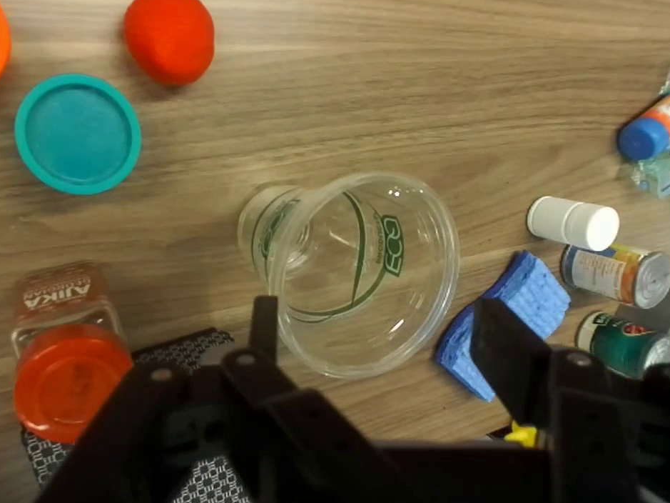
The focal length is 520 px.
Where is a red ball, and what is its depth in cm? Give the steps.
Position in the image: (170, 37)
Opposite edges: (124, 40), (214, 40)
Span in the image = 214 - 124 = 90 px
Physical span ≈ 4.2 cm
Depth = focal length × physical span / span in the image = 520 × 4.2 / 90 = 24.3 cm
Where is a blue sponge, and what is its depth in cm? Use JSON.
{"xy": [529, 290], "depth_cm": 40.4}
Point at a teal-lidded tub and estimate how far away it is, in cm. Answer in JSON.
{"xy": [78, 134], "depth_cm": 22.9}
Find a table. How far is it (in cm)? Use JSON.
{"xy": [465, 99], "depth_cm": 36.7}
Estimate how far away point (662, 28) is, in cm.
42.6
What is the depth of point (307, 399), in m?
0.10
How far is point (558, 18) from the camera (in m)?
0.38
